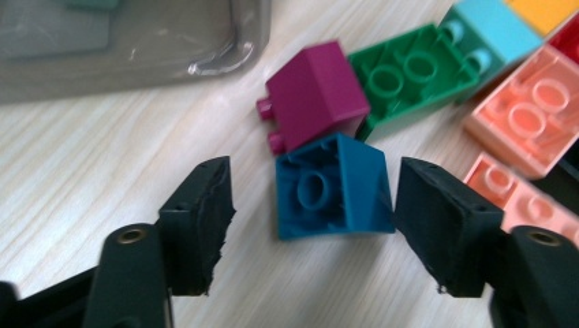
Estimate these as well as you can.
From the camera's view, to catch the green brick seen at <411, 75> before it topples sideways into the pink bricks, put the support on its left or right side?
right
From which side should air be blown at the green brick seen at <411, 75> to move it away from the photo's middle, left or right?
left
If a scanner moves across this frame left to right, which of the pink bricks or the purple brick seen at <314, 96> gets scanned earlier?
the purple brick
